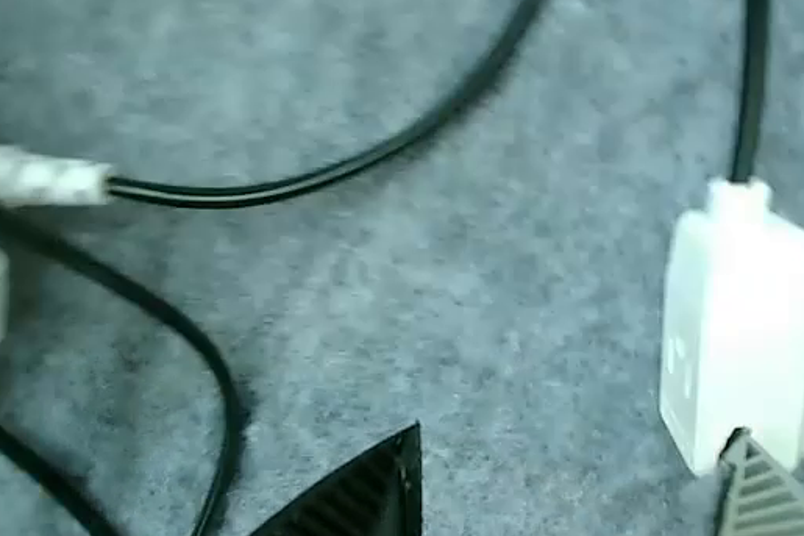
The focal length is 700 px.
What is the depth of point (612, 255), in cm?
14.5
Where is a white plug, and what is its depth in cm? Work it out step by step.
Position in the image: (747, 271)
Endpoints: (736, 427), (749, 182)
Apparent span = sqrt((749 - 736)**2 + (427 - 182)**2) = 245 px
Physical span ~ 4.4 cm
Depth = focal length * physical span / apparent span = 700 * 4.4 / 245 = 12.6 cm
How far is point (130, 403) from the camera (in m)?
0.16
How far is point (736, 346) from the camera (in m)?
0.13
